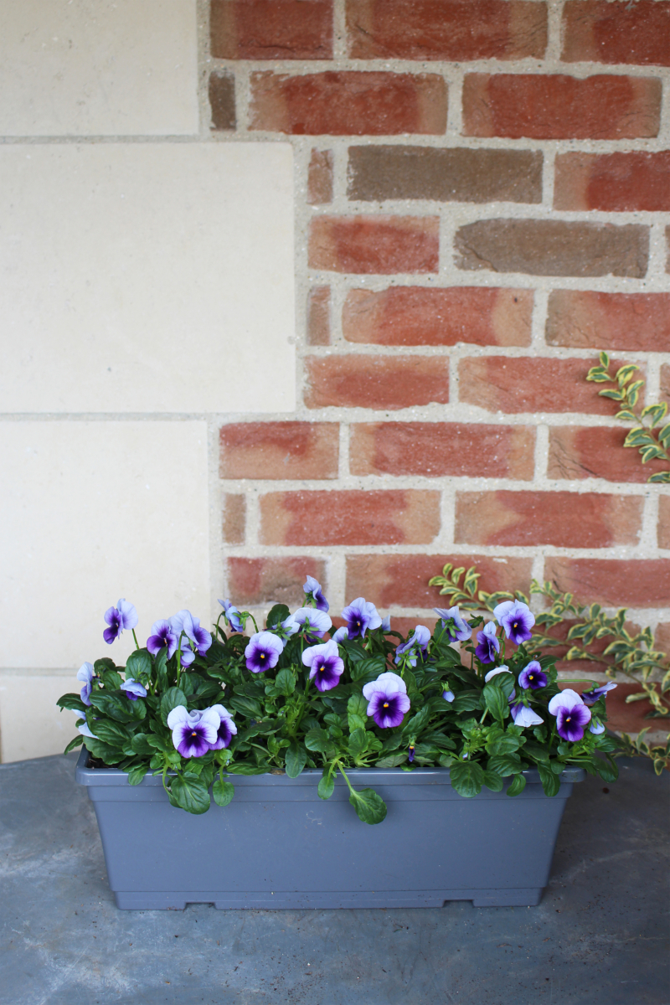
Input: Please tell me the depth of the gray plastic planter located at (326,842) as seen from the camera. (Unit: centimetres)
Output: about 85.0 cm
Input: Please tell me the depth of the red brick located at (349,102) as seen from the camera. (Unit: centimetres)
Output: about 103.3 cm
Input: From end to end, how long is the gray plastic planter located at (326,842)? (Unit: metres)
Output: about 0.417 m
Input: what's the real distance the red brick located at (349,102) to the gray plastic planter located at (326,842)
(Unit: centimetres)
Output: about 78.5 cm
